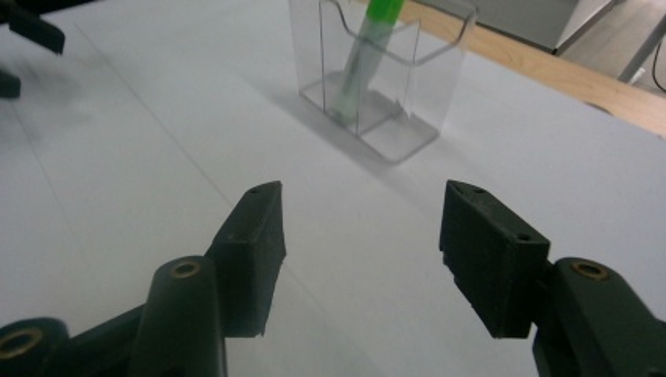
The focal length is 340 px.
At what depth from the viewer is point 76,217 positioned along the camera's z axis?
0.775 ft

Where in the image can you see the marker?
(366,49)

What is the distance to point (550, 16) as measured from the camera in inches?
54.26

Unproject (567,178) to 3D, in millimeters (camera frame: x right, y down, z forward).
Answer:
(176, -7, 253)

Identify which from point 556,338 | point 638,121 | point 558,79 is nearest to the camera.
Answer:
point 556,338

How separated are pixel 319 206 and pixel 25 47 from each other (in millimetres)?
396

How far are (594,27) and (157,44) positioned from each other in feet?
6.659

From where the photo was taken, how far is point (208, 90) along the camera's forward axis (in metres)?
0.329

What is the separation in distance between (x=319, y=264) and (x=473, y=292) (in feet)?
0.442

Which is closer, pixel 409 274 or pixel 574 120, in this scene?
pixel 409 274

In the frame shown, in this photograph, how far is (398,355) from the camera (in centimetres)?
17.7

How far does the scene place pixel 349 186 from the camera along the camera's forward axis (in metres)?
0.250

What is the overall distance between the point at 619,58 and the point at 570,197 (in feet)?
5.663

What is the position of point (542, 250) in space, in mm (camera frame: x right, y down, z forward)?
(42, 13, 68)

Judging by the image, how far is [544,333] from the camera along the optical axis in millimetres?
68

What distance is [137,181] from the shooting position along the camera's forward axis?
10.09 inches

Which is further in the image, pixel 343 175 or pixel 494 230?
pixel 343 175

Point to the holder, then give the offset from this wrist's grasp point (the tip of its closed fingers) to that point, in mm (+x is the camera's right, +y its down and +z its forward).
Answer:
[398,87], offset (32, -69, 99)

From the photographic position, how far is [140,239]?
0.224 metres
